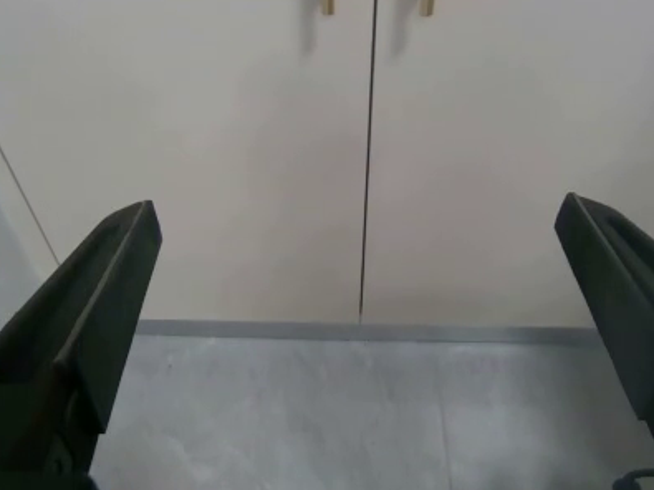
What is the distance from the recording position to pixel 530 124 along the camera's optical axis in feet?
1.737

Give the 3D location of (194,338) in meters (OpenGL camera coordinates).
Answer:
(-0.209, -0.147, -0.857)

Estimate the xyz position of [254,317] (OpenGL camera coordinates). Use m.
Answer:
(-0.101, -0.100, -0.755)

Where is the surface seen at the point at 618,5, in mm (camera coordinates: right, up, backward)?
(238, 196, -445)

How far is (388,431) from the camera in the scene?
753mm

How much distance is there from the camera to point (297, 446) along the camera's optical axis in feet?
2.428

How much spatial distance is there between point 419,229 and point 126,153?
33.2 centimetres

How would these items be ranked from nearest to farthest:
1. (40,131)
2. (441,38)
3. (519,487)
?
(441,38)
(40,131)
(519,487)

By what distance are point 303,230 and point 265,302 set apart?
144 mm

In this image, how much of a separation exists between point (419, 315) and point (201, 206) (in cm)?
33.1

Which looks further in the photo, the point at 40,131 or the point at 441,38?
the point at 40,131

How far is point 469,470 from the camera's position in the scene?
0.715 metres

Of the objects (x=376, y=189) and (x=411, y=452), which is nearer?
(x=376, y=189)

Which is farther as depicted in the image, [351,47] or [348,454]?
[348,454]

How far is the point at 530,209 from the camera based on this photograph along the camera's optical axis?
23.90 inches

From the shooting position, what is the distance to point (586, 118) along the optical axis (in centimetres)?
52.2

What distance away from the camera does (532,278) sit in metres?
0.688

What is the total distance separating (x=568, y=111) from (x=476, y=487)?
0.476m

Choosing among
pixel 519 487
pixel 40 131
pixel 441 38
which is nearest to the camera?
pixel 441 38

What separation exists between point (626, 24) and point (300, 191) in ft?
1.111

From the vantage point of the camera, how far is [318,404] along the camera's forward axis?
2.561ft

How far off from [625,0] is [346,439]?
595 mm

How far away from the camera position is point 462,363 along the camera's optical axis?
825mm
